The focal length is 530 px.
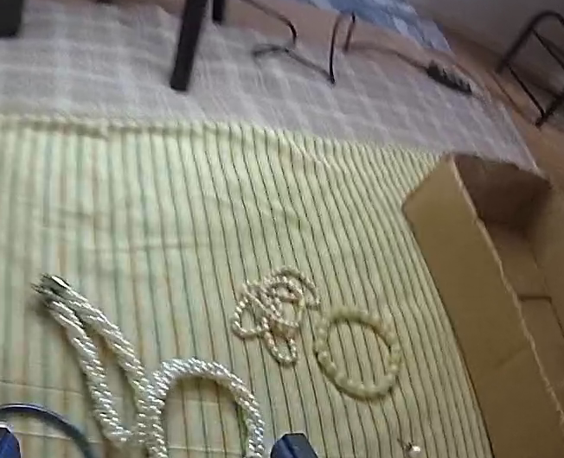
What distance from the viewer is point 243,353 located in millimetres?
269

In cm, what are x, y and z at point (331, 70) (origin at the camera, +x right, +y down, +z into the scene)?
(5.5, -15.6, 51.4)

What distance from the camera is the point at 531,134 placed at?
1725 mm

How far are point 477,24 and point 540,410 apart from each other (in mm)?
2143

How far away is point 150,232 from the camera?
29.0 centimetres

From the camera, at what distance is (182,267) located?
28.6 centimetres

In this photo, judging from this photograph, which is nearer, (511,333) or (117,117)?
(511,333)

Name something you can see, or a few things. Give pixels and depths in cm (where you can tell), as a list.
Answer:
- white pearl rope (182, 418)
- pale bead bracelet (360, 353)
- dark bangle (87, 453)
- small pearl (413, 450): 28.0 cm
- open cardboard box (528, 314)
- bead strand (273, 310)

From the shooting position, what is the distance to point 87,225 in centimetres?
27.6

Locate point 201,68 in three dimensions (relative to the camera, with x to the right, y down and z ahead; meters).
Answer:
(-0.060, -0.133, 0.426)

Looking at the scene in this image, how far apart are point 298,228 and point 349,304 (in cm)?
6.0

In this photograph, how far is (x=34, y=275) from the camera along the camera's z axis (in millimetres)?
243

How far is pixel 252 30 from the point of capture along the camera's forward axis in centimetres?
50.4

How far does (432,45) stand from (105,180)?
0.651m

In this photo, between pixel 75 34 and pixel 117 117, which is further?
pixel 75 34

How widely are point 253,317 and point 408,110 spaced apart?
345 millimetres

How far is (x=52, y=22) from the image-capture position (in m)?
0.385
